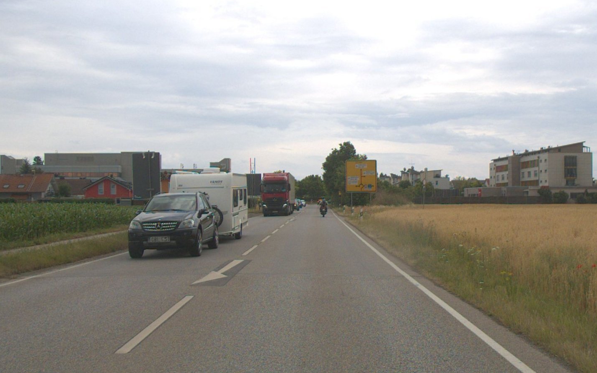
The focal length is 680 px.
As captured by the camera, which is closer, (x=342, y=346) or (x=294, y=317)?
(x=342, y=346)

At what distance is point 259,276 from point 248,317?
4457 mm

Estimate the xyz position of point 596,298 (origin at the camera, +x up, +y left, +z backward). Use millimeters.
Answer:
(-1321, -3699, -8232)

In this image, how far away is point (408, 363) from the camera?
6.31 m

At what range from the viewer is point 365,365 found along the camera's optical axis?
6183mm

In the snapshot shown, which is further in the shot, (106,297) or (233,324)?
(106,297)

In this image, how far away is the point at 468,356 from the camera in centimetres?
664

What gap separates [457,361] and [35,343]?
175 inches

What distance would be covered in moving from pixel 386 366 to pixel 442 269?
8077 mm

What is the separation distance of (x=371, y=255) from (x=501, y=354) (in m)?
12.0

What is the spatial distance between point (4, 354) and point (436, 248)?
13273 millimetres

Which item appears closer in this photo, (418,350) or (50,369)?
(50,369)

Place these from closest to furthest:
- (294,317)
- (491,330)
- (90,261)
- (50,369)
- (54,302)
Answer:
(50,369) → (491,330) → (294,317) → (54,302) → (90,261)

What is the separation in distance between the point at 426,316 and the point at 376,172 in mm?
68370

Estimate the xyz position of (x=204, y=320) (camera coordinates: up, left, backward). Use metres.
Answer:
(-1.59, 1.17, -8.46)

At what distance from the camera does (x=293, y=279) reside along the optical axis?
12.9 m

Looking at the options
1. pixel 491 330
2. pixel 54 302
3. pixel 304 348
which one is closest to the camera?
pixel 304 348

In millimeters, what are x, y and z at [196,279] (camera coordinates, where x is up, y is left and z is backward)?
(-1672, 1920, -12798)

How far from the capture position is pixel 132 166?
3060 centimetres

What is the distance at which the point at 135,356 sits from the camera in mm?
6518

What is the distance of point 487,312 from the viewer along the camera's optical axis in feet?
30.1

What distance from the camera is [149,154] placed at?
1208 inches

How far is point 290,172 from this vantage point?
67796 mm
